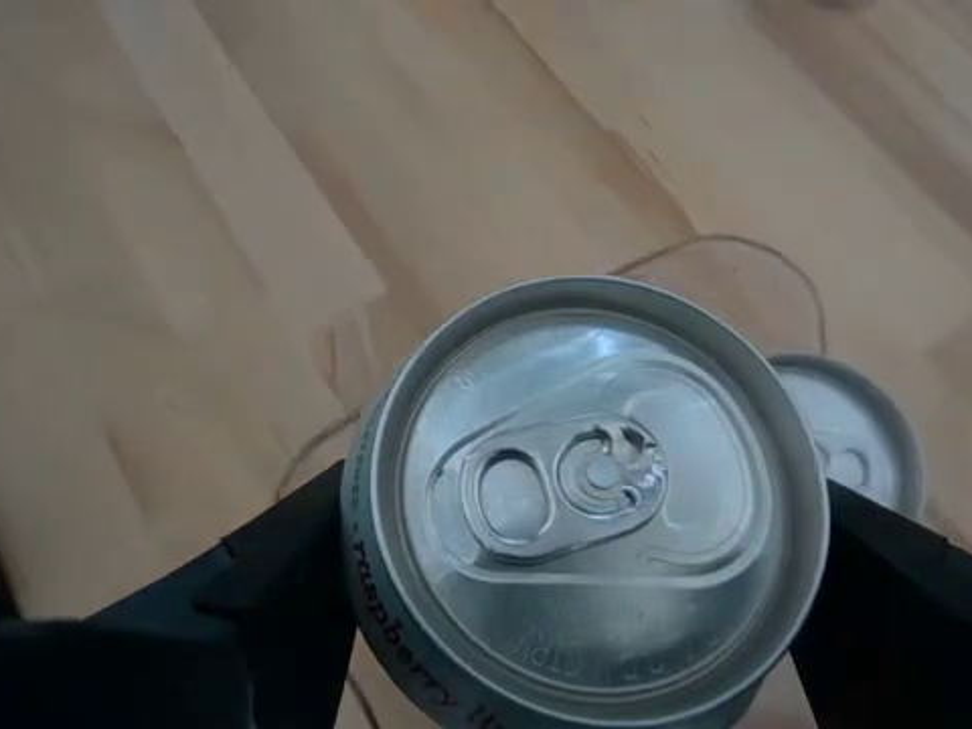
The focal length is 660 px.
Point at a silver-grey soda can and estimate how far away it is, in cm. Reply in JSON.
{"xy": [586, 495], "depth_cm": 8.3}
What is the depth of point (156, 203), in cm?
33.0
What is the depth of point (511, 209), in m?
0.327
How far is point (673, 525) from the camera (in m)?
0.082
